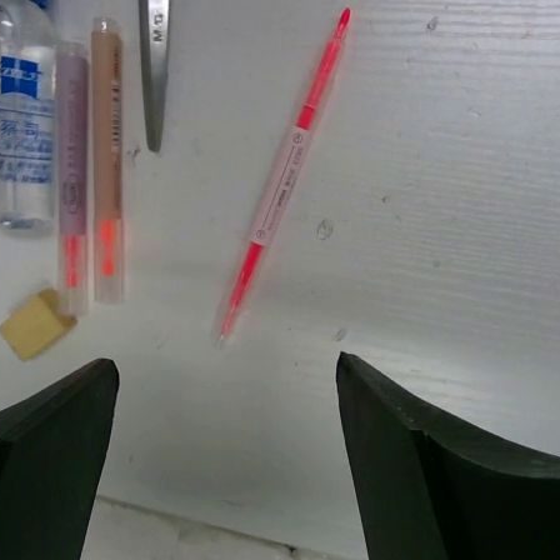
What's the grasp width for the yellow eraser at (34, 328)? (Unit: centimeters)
2.3 centimeters
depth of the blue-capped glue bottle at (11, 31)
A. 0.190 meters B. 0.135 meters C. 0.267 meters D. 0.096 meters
A
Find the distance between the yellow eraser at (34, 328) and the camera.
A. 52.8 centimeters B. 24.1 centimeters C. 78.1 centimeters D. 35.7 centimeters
B
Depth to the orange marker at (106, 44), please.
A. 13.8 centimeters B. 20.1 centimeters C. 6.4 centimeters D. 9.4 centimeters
B
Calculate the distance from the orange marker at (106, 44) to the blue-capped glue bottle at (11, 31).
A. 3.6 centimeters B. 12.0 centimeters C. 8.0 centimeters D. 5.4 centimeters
A
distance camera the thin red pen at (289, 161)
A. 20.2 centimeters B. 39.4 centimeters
A
